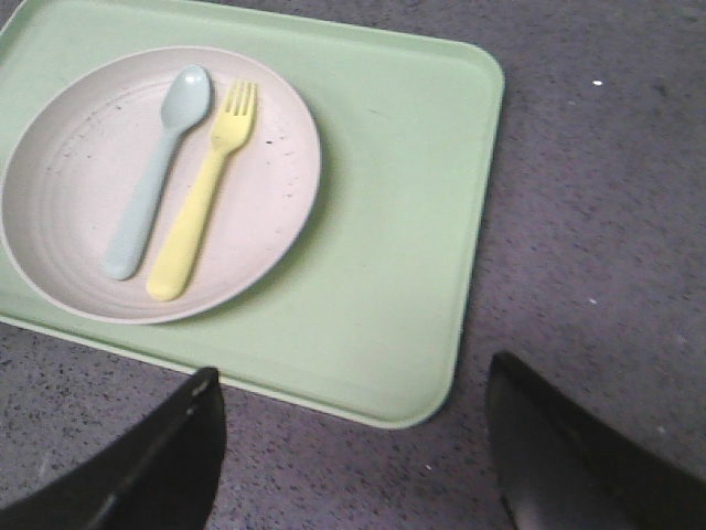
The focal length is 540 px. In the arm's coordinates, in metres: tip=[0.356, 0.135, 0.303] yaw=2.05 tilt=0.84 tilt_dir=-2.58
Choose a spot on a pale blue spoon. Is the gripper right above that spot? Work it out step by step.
Pale blue spoon: pixel (188, 99)
Spot straight below the gripper: (398, 478)
Gap right in the image ≈ -0.130 m
Gap up in the image ≈ 0.241 m
Image right, in the arm's axes = (cos(yaw), sin(yaw)) = (cos(2.05), sin(2.05)) = (-0.461, 0.887)
Image up, in the arm's axes = (-sin(yaw), cos(yaw)) = (-0.887, -0.461)
Move = gap right × image right + gap up × image up = -0.130 × (-0.461, 0.887) + 0.241 × (-0.887, -0.461) = (-0.154, -0.226) m
Target = tip + move = (0.356, 0.135) + (-0.154, -0.226) = (0.202, -0.091) m
Length of the move = √((-0.154)² + (-0.226)²) = 0.273 m
Lined up (within 0.02 m)? 0.273 ≥ 0.02, so no
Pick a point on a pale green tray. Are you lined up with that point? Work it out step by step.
Pale green tray: pixel (349, 330)
Spot straight below the gripper: (398, 478)
Gap right in the image ≈ -0.023 m
Gap up in the image ≈ 0.079 m
Image right, in the arm's axes = (cos(yaw), sin(yaw)) = (cos(2.05), sin(2.05)) = (-0.461, 0.887)
Image up, in the arm's axes = (-sin(yaw), cos(yaw)) = (-0.887, -0.461)
Move = gap right × image right + gap up × image up = -0.023 × (-0.461, 0.887) + 0.079 × (-0.887, -0.461) = (-0.059, -0.057) m
Target = tip + move = (0.356, 0.135) + (-0.059, -0.057) = (0.297, 0.078) m
Length of the move = √((-0.059)² + (-0.057)²) = 0.082 m
Lined up (within 0.02 m)? 0.082 ≥ 0.02, so no
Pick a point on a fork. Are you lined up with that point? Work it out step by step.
Fork: pixel (170, 275)
Spot straight below the gripper: (398, 478)
Gap right in the image ≈ -0.128 m
Gap up in the image ≈ 0.112 m
Image right, in the arm's axes = (cos(yaw), sin(yaw)) = (cos(2.05), sin(2.05)) = (-0.461, 0.887)
Image up, in the arm's axes = (-sin(yaw), cos(yaw)) = (-0.887, -0.461)
Move = gap right × image right + gap up × image up = -0.128 × (-0.461, 0.887) + 0.112 × (-0.887, -0.461) = (-0.040, -0.165) m
Target = tip + move = (0.356, 0.135) + (-0.040, -0.165) = (0.316, -0.030) m
Length of the move = √((-0.040)² + (-0.165)²) = 0.170 m
Lined up (within 0.02 m)? 0.170 ≥ 0.02, so no
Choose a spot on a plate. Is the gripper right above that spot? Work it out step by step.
Plate: pixel (74, 168)
Spot straight below the gripper: (398, 478)
Gap right in the image ≈ -0.204 m
Gap up in the image ≈ 0.194 m
Image right, in the arm's axes = (cos(yaw), sin(yaw)) = (cos(2.05), sin(2.05)) = (-0.461, 0.887)
Image up, in the arm's axes = (-sin(yaw), cos(yaw)) = (-0.887, -0.461)
Move = gap right × image right + gap up × image up = -0.204 × (-0.461, 0.887) + 0.194 × (-0.887, -0.461) = (-0.078, -0.270) m
Target = tip + move = (0.356, 0.135) + (-0.078, -0.270) = (0.278, -0.135) m
Length of the move = √((-0.078)² + (-0.270)²) = 0.281 m
Lined up (within 0.02 m)? 0.281 ≥ 0.02, so no
